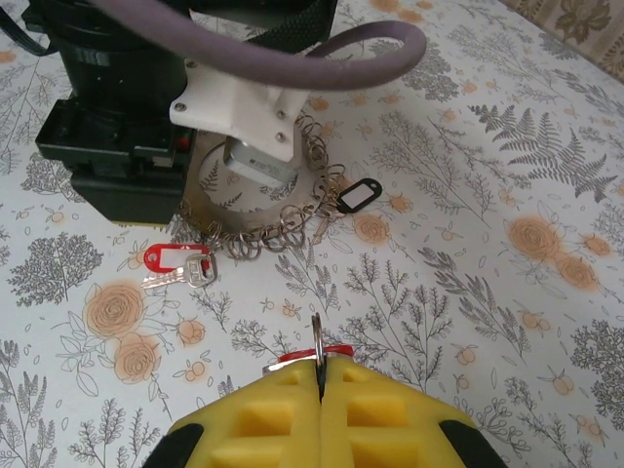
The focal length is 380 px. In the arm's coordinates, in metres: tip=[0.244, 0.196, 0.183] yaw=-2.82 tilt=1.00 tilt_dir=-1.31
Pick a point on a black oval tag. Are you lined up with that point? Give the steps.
Black oval tag: pixel (358, 195)
Going straight down, the gripper lands at: (293, 434)
Offset right in the image ≈ 0.054 m
Offset up in the image ≈ 0.183 m
Image right, in the arm's axes = (cos(yaw), sin(yaw)) = (cos(-2.82), sin(-2.82)) = (-0.949, -0.316)
Image up, in the arm's axes = (-sin(yaw), cos(yaw)) = (0.316, -0.949)
Move = offset right · image right + offset up · image up = 0.054 · (-0.949, -0.316) + 0.183 · (0.316, -0.949) = (0.007, -0.191) m
New position = tip + move = (0.244, 0.196) + (0.007, -0.191) = (0.251, 0.005) m
Length of the move = √(0.007² + (-0.191)²) = 0.191 m
Lined up (within 0.02 m)? 0.191 ≥ 0.02, so no
